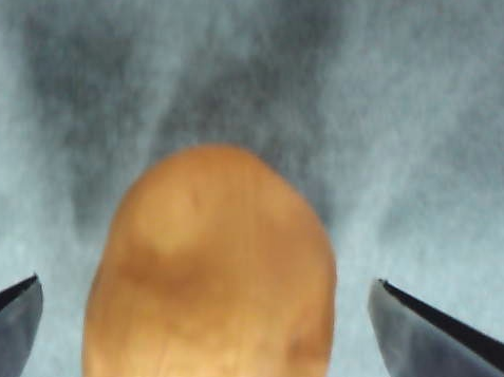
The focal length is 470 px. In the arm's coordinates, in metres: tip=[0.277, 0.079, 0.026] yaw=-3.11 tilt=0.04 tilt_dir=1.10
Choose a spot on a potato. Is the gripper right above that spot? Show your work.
Potato: at (209, 299)
Where the gripper would land: (214, 288)
Gap right in the image ≈ -0.001 m
Gap up in the image ≈ 0.022 m (measured in the arm's xy plane; from this camera angle, the point appears below the landing spot)
Image right, in the arm's axes = (cos(yaw), sin(yaw)) = (cos(-3.11), sin(-3.11)) = (-1.000, -0.032)
Image up, in the arm's axes = (-sin(yaw), cos(yaw)) = (0.032, -1.000)
Move = gap right · image right + gap up · image up = -0.001 · (-1.000, -0.032) + 0.022 · (0.032, -1.000) = (0.002, -0.022) m
Goal = tip + move = (0.277, 0.079) + (0.002, -0.022) = (0.279, 0.057) m
Distance to move = √(0.002² + (-0.022)²) = 0.022 m
Lined up (within 0.02 m)? 0.022 ≥ 0.02, so no
